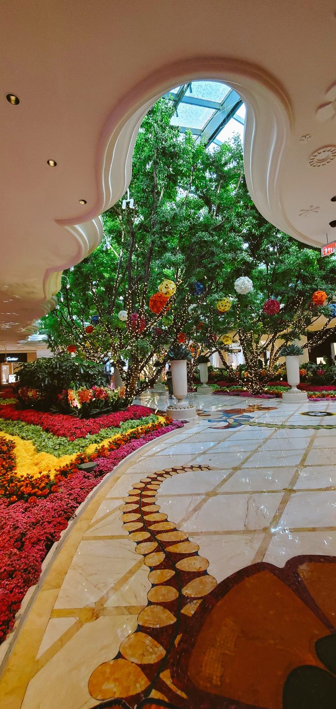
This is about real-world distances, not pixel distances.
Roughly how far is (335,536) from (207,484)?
4.55 ft

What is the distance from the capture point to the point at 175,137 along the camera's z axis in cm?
703

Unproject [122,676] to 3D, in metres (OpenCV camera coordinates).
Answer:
(-0.20, 1.39, 1.32)

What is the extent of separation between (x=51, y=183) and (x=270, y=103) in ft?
8.05

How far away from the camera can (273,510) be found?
8.75ft

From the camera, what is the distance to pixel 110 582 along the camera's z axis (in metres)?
1.93

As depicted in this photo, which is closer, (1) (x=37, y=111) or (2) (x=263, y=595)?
(2) (x=263, y=595)

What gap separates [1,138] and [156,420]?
17.8 feet

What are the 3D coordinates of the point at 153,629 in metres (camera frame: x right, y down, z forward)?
(-0.07, 1.40, 1.56)

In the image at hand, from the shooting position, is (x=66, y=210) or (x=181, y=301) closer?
(x=66, y=210)

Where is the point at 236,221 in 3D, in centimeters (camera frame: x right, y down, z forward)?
(199, -386, 891)

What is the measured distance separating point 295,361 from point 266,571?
899 centimetres

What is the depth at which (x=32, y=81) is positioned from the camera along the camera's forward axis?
229 cm

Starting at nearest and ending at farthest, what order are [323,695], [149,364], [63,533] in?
[323,695] < [63,533] < [149,364]

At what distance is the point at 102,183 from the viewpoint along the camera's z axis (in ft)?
11.8

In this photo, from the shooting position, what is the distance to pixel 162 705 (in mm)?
1201

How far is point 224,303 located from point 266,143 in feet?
15.7

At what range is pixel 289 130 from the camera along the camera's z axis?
3.14m

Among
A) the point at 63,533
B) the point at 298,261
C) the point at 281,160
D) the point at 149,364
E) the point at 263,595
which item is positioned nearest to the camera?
the point at 263,595

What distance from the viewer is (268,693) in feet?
3.99

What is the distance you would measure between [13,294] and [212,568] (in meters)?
8.21

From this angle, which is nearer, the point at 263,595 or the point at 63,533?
the point at 263,595

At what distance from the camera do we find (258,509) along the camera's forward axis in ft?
8.87
